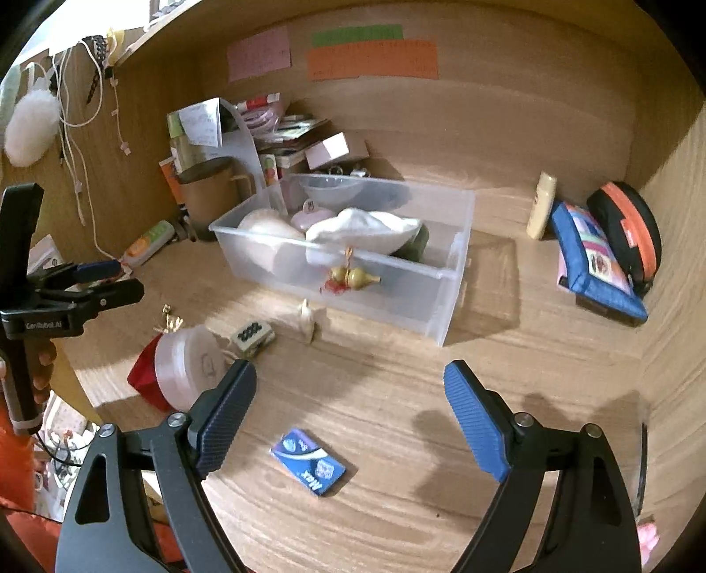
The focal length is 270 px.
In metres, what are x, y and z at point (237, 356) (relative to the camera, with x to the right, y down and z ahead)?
(-0.101, 0.057, 0.230)

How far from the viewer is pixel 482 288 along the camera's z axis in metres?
0.272

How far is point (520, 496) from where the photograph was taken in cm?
4.1

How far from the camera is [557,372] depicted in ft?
0.609

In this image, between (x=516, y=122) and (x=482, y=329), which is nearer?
(x=482, y=329)

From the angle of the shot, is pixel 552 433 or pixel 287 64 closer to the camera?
pixel 552 433

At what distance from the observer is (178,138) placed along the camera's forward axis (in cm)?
32.9

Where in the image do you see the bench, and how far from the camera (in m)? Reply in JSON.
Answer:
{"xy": [388, 388], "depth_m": 0.200}

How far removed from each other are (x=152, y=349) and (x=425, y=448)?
0.255 meters

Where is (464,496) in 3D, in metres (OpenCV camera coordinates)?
(0.076, 0.133, 0.131)

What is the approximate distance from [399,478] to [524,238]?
36.1 cm

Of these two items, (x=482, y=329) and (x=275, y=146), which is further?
(x=275, y=146)

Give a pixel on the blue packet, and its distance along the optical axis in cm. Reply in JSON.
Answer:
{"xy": [308, 467], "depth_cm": 15.1}

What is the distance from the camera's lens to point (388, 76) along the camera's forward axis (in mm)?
308

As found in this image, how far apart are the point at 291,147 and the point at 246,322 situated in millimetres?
254

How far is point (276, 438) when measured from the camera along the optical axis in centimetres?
17.4

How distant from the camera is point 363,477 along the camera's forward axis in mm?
151

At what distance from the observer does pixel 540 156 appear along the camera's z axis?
288 mm

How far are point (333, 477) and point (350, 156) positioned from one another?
38.6 cm
